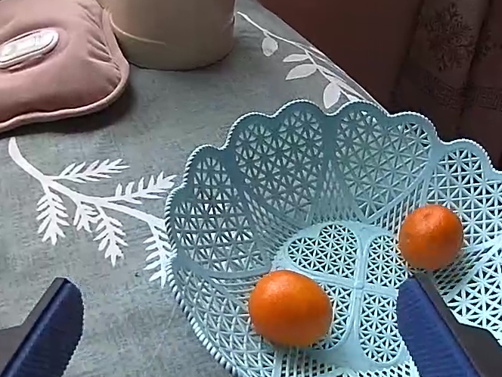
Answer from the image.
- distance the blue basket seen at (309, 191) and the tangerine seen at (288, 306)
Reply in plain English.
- The blue basket seen at (309, 191) and the tangerine seen at (288, 306) are 10.6 cm apart.
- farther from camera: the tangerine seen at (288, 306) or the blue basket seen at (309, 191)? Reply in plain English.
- In this photo, of the tangerine seen at (288, 306) and the blue basket seen at (309, 191), the more distant one is the blue basket.
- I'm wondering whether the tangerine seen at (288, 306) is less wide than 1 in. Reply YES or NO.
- NO
